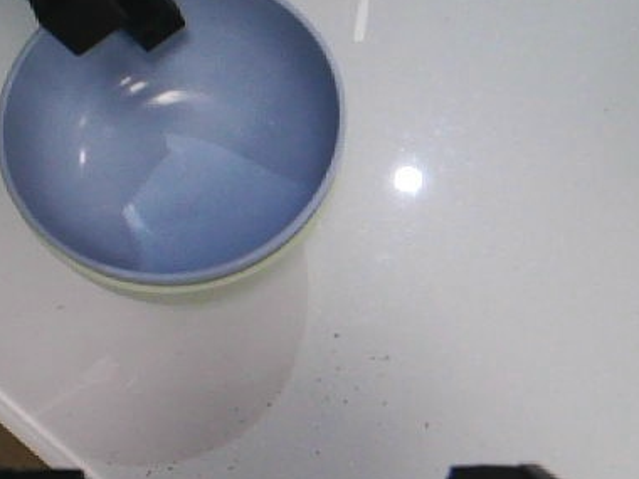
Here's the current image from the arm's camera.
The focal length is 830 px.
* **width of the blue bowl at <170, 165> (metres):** 0.133
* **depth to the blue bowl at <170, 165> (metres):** 0.376
